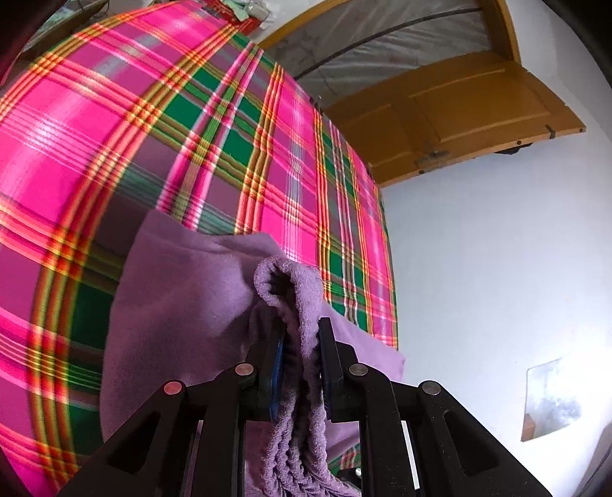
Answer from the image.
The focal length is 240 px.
How far from the camera would you say the surface at (x=205, y=305) is? In inches, please. Return JSON.
Answer:
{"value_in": 5.3}
How far from the camera would you say the surface at (x=202, y=343) is? In inches, please. Return JSON.
Answer:
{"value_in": 5.3}
How far from the camera would you say the surface at (x=211, y=157) is? In inches, please. Return JSON.
Answer:
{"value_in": 7.8}
How far from the camera would you say the surface at (x=451, y=320) is? In inches, please. Return JSON.
Answer:
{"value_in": 36.9}
How far from the camera would you say the surface at (x=234, y=68) is? In inches, please. Return JSON.
Answer:
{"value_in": 9.8}
How far from the camera would you say the surface at (x=307, y=334) is? In inches, please. Return JSON.
Answer:
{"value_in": 4.2}
The surface at (x=451, y=320) to the surface at (x=205, y=305), how far? In inches, please. Return JSON.
Answer:
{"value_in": 44.4}
Compute the depth of the surface at (x=384, y=117) in camera coordinates. In inches, please. Return JSON.
Answer:
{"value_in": 48.1}
